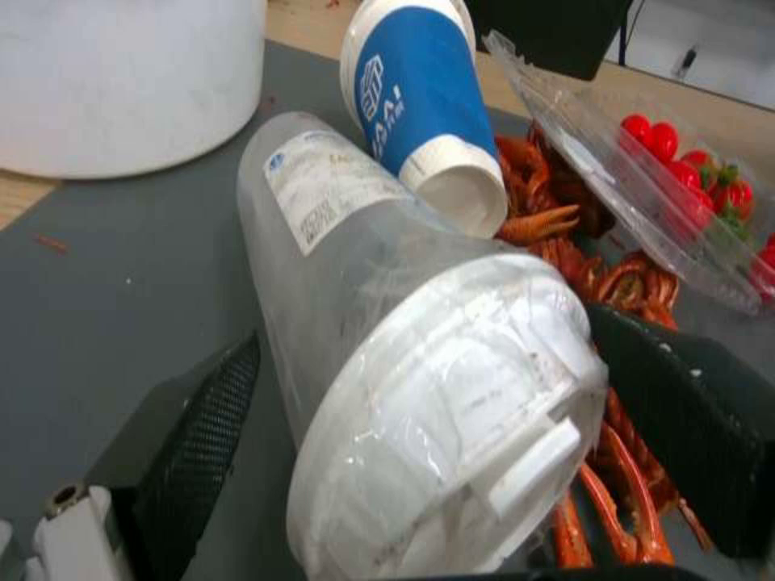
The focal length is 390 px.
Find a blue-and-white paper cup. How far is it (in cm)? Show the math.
Location: (407, 73)
Endpoints: (363, 131), (484, 107)
Size in pixels = √((484 − 363)² + (131 − 107)²) = 123 px
True size ≈ 6.9 cm
Depth = focal length × true size ÷ size in pixels = 390 × 6.9 ÷ 123 = 21.9 cm
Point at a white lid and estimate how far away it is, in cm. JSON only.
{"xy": [456, 424], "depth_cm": 7.1}
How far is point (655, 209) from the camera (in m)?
0.263
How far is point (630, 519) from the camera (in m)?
0.138
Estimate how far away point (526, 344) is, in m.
0.077
